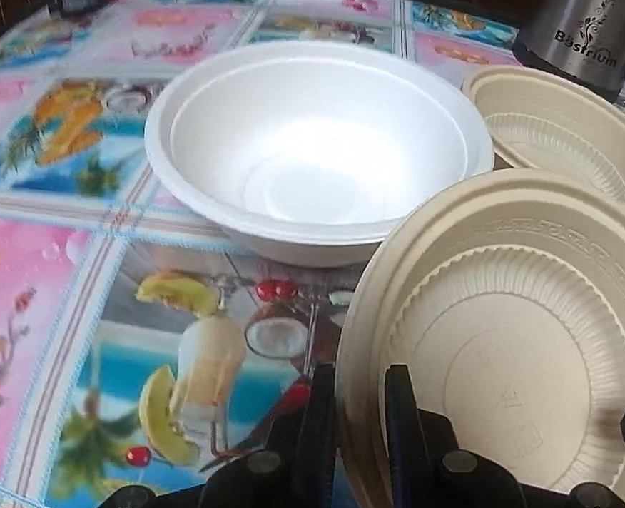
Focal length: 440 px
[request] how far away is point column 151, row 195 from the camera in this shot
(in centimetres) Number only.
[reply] 21.7
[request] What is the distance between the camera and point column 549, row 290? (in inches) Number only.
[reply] 6.0
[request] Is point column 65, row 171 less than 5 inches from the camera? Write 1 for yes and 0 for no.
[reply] 0
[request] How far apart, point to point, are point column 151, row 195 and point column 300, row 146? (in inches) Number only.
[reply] 3.3
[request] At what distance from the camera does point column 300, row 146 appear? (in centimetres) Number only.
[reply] 23.5
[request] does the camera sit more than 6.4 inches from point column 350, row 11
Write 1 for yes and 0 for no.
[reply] 1
